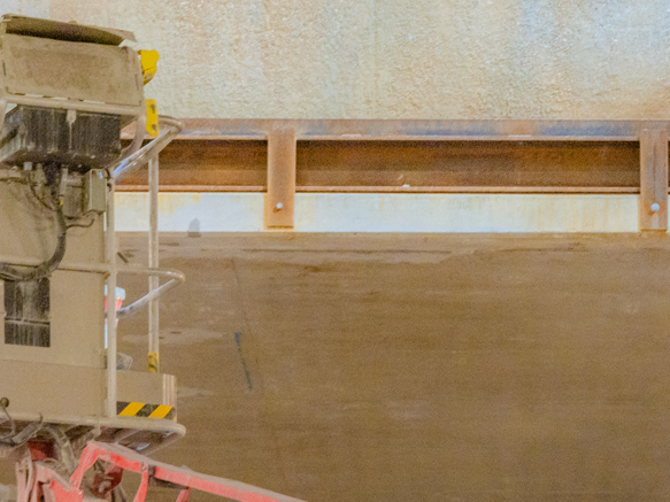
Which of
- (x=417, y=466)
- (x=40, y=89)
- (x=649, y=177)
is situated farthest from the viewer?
(x=417, y=466)

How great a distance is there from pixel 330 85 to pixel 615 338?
9.16 ft

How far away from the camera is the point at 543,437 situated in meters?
26.1

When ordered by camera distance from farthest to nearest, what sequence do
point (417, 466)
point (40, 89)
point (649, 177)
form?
point (417, 466) > point (649, 177) > point (40, 89)

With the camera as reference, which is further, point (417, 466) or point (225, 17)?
point (417, 466)

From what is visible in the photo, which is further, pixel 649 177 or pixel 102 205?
pixel 649 177

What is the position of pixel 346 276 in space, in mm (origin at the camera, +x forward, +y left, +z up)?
(23002, -70, -153)

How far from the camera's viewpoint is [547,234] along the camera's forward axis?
2218 cm

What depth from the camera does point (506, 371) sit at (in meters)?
24.8

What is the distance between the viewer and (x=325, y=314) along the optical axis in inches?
939

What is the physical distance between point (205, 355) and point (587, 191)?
11.2 ft

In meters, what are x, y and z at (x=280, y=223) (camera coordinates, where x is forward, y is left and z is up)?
(22.18, 0.31, 0.16)

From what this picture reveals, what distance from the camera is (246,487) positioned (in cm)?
1668

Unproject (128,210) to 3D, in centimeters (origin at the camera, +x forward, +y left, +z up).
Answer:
(2292, 124, 24)

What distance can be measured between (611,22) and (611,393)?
3.60 metres

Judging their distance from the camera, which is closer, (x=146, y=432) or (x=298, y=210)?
(x=146, y=432)

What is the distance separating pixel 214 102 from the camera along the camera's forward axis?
74.7 ft

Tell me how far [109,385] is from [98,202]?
92cm

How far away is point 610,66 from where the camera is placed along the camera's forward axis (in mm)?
22534

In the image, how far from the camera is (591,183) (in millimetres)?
22334

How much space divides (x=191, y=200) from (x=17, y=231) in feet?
15.7

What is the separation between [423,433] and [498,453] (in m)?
0.63

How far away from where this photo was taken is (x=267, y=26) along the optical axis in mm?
22682
